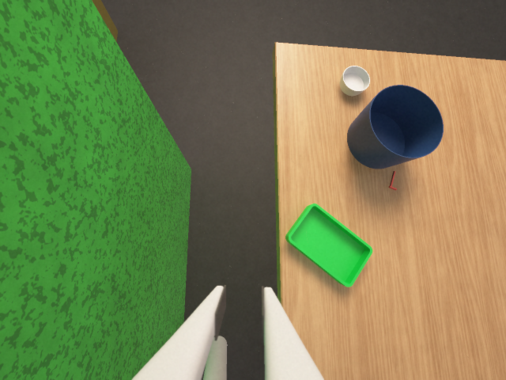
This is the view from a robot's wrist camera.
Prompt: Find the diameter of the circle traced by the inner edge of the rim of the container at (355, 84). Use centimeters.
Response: around 4.9 centimetres

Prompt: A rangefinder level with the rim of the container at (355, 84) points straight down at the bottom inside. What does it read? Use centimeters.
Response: around 1.5 centimetres

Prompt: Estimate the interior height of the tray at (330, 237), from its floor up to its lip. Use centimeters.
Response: around 1.6 centimetres

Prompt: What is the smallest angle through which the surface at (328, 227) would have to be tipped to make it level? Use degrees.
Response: around 1°

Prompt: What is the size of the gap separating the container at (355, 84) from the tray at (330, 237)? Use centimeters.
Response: around 21.7 centimetres

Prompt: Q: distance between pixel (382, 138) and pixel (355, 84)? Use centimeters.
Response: around 11.3 centimetres

